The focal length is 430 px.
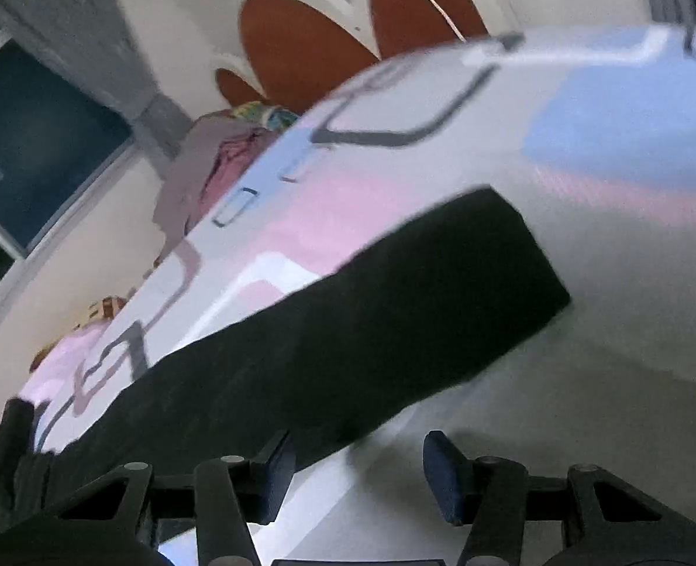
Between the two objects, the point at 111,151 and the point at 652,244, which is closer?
the point at 652,244

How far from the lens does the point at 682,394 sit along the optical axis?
116 mm

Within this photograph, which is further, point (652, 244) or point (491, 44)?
point (491, 44)

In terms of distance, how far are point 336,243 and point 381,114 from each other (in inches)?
9.12

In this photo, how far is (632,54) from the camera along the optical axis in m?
0.290

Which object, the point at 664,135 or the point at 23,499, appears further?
the point at 23,499

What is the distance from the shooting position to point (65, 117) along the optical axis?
1.502 meters

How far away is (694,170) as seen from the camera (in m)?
0.176

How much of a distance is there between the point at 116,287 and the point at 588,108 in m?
1.891

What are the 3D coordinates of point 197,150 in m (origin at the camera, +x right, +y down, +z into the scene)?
(-0.525, -0.473, 1.420)

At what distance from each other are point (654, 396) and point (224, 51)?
1.909 m

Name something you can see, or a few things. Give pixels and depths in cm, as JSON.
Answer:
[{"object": "sheet", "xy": [652, 224], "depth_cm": 17.1}]

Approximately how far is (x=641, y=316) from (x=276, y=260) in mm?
281

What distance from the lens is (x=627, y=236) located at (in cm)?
17.7

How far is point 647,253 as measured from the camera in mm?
164

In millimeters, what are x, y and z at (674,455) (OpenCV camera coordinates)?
(108, 53, 105)

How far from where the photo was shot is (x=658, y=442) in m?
0.112

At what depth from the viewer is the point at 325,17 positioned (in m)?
0.983
